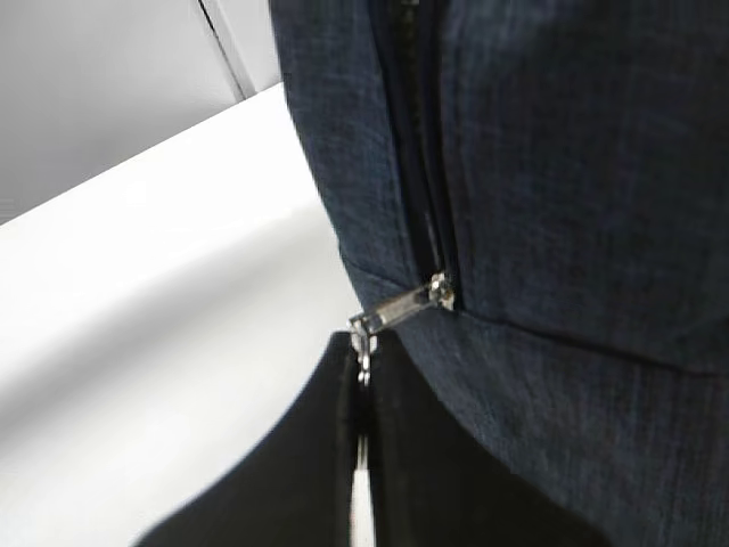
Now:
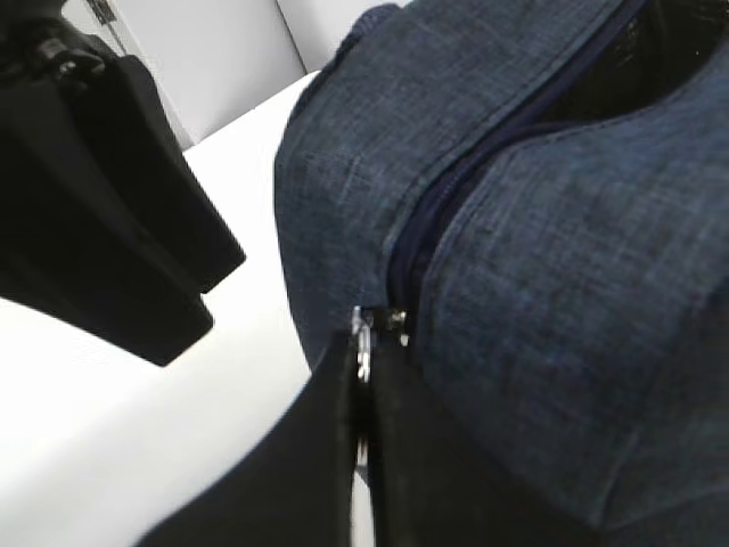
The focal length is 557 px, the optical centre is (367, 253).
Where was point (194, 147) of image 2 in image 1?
[256, 96]
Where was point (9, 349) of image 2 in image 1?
[43, 266]
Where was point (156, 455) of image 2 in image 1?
[163, 368]
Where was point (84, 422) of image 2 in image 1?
[98, 333]
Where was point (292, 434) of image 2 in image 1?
on the gripper
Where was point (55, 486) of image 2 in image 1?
[54, 392]
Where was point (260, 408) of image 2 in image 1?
[282, 327]
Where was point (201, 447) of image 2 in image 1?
[211, 363]
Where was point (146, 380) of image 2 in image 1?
[168, 296]
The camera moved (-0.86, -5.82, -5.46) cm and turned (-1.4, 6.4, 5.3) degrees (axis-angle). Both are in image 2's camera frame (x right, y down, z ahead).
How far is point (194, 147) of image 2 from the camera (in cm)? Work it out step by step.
In image 1: (256, 96)
Lens distortion: small
Corrected for the turn = (256, 96) rotated by (1.4, -6.4, -5.3) degrees = (173, 90)
Shift in y = 90 − 147 = -57 px
Pixels from centre = 90 − 253 = -163 px
Depth = (focal length × move down − pixels from centre × move ahead) / shift = (557 × (-5.82) − (-163) × (-5.46)) / (-57) = (-3241.74 − 889.98) / (-57) = -4131.72 / (-57) = 72.5 cm
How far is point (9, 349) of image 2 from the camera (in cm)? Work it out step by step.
In image 1: (43, 266)
Lens distortion: small
Corrected for the turn = (43, 266) rotated by (1.4, -6.4, -5.3) degrees = (-44, 288)
Shift in y = 288 − 349 = -61 px
Pixels from centre = 288 − 253 = 35 px
Depth = (focal length × move down − pixels from centre × move ahead) / shift = (557 × (-5.82) − 35 × (-5.46)) / (-61) = (-3241.74 − (-191.1)) / (-61) = -3050.64 / (-61) = 50.0 cm
